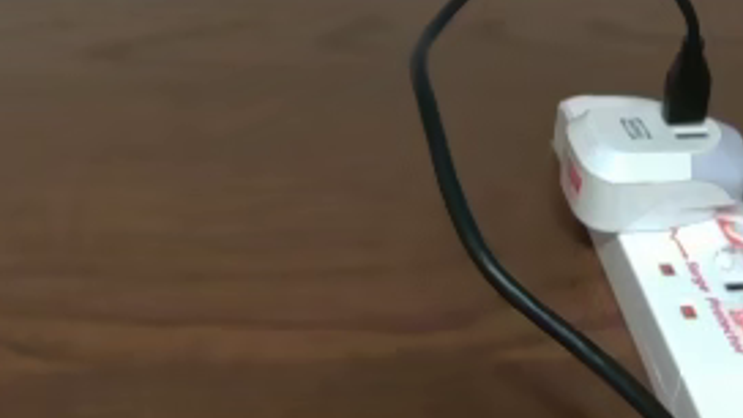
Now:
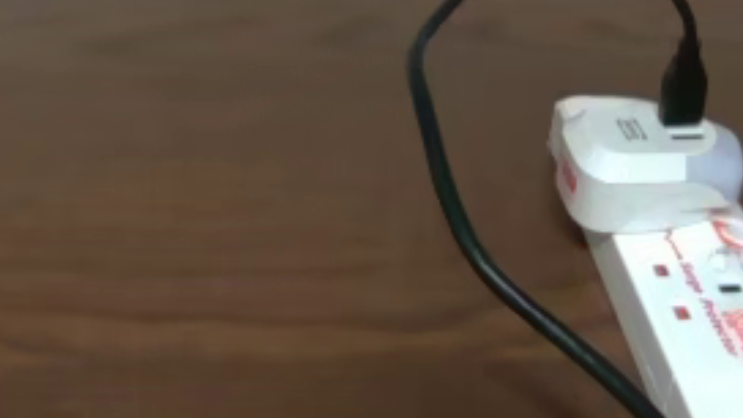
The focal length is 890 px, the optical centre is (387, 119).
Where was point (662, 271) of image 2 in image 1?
[668, 270]
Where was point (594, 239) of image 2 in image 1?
[599, 238]
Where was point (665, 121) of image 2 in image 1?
[669, 120]
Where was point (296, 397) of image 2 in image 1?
[304, 400]
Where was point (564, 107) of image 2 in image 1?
[567, 107]
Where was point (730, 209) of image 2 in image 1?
[735, 206]
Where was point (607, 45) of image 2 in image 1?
[610, 44]
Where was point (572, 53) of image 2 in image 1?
[575, 52]
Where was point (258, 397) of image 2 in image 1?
[265, 401]
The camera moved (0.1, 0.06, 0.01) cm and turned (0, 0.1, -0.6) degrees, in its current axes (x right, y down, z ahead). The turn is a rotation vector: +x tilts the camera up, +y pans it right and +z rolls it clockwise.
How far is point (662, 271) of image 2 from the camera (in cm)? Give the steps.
In image 1: (668, 270)
Lens distortion: small
Without the rotation = (668, 270) rotated by (0, -0.1, 0.6) degrees = (665, 273)
Shift in x = 665 - 662 = 3 px, too small to triangulate
Depth by eye ≈ 33.1 cm
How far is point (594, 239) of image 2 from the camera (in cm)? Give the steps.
In image 1: (599, 238)
Lens distortion: small
Without the rotation = (599, 238) rotated by (0, -0.1, 0.6) degrees = (596, 240)
Shift in x = 596 - 594 = 2 px, too small to triangulate
Depth by eye ≈ 36.5 cm
